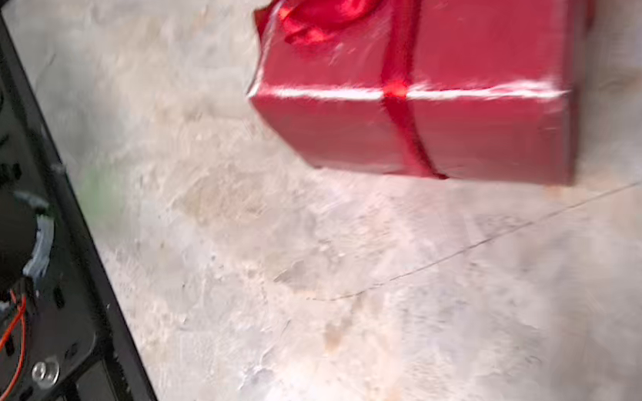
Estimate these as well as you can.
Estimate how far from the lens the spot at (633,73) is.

24.1 centimeters

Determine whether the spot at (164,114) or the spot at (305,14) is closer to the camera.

The spot at (305,14)

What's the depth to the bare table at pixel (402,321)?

24.6 centimeters

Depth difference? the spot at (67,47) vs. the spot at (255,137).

11.0 centimeters

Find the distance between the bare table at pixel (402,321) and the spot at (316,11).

13.8 centimeters

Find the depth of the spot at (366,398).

24.1 centimeters

